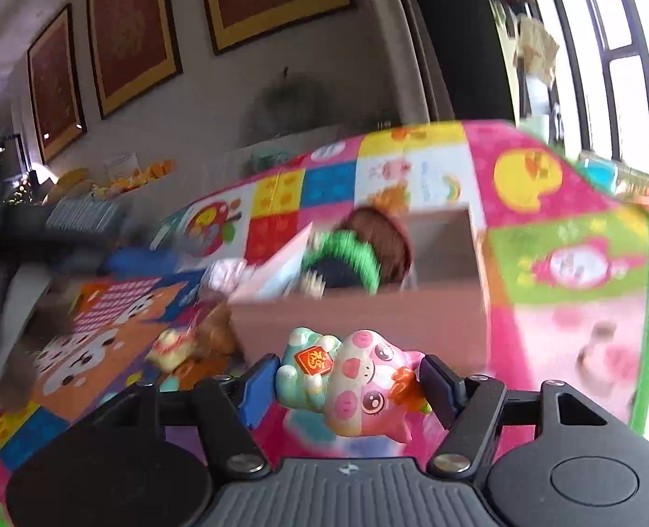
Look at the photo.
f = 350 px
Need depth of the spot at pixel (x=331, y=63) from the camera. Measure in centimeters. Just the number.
130

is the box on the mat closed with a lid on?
No, the box is open and things are visible inside it.

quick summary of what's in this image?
A black gripper holds a small colourful cartoon toy over a bright patterned mat, with an open box of items behind it and framed pictures on the wall.

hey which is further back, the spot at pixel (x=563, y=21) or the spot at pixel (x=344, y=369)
spot at pixel (x=563, y=21)

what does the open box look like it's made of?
Cardboard, by the look of it

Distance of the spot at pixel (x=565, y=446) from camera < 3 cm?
No.

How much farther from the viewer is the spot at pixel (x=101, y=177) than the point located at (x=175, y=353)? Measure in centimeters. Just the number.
152

